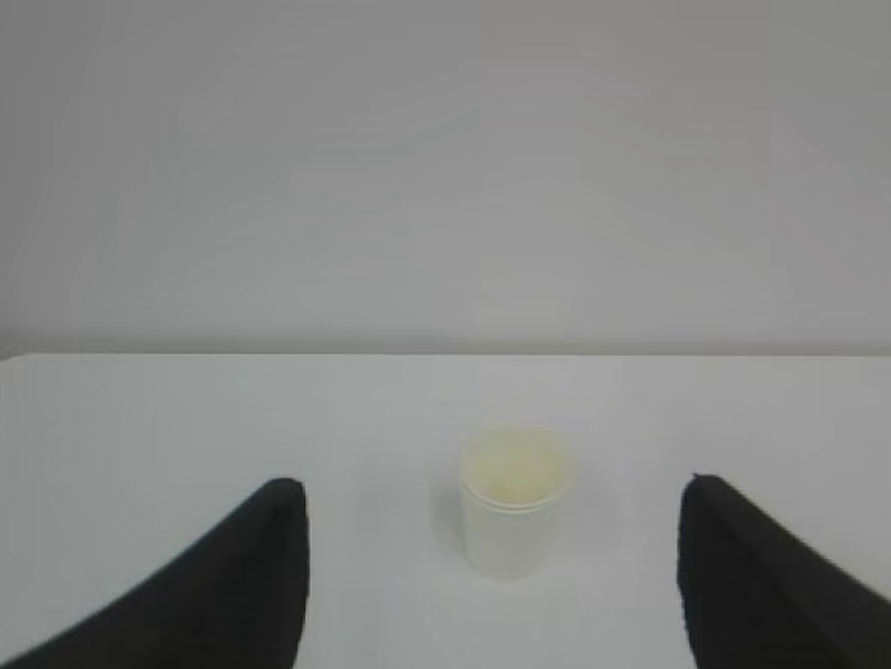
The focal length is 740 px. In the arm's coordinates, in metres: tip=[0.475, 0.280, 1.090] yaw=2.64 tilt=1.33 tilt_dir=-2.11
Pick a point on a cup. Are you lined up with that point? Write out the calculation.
Cup: at (512, 520)
Going straight down, the gripper lands: below the image
Offset right in the image ≈ 0.046 m
Offset up in the image ≈ 0.225 m
Image right, in the arm's axes = (cos(yaw), sin(yaw)) = (cos(2.64), sin(2.64)) = (-0.877, 0.481)
Image up, in the arm's axes = (-sin(yaw), cos(yaw)) = (-0.481, -0.877)
Move = offset right · image right + offset up · image up = 0.046 · (-0.877, 0.481) + 0.225 · (-0.481, -0.877) = (-0.149, -0.175) m
Goal = tip + move = (0.475, 0.280) + (-0.149, -0.175) = (0.326, 0.105) m
Distance to move = √((-0.149)² + (-0.175)²) = 0.230 m
Lined up (within 0.02 m)? 0.230 ≥ 0.02, so no
